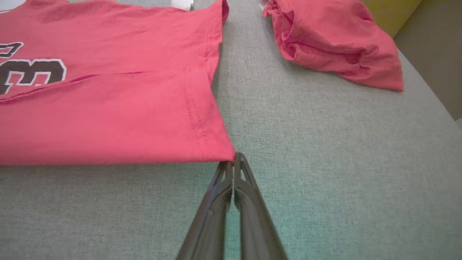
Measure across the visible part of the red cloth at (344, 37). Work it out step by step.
True size ≈ 16.0 cm
Endpoints: (263, 13), (397, 53)
Size in the image = sqrt((397 - 263)^2 + (53 - 13)^2) = 140 px
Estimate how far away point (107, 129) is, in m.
0.125
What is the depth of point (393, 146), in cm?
16.2
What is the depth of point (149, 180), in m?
0.132
